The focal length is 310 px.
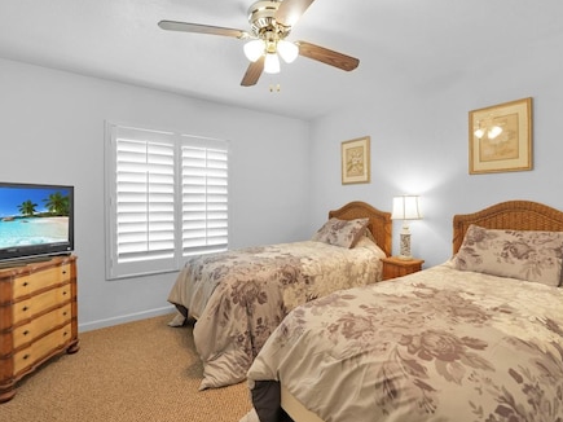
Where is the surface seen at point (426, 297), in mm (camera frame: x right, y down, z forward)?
(823, 483, 1672)

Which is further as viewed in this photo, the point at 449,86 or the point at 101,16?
the point at 449,86

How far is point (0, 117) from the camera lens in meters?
2.77

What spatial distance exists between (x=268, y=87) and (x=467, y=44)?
189cm

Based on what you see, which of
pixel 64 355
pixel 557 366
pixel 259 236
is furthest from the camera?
pixel 259 236

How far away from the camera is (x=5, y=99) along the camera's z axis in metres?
2.78

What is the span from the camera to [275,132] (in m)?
4.27

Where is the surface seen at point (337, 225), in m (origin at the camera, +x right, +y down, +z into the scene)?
(0.70, 0.18, 3.68)

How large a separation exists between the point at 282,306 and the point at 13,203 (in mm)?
2117

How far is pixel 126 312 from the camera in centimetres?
331

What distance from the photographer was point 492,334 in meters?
1.17

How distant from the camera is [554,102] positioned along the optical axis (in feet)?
7.17

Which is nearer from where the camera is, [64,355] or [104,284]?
[64,355]

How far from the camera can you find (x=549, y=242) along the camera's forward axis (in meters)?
1.97

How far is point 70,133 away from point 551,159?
4170 millimetres

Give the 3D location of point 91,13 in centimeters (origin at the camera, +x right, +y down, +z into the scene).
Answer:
(-123, -129, 208)

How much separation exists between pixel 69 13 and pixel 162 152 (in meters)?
1.50

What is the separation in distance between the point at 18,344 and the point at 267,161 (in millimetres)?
3031

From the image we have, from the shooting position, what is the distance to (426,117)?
3078 mm

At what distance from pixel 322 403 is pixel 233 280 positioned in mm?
1242

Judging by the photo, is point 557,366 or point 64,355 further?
point 64,355

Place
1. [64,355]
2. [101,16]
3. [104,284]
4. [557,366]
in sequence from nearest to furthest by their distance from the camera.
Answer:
1. [557,366]
2. [101,16]
3. [64,355]
4. [104,284]

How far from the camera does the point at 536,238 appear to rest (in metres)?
2.04
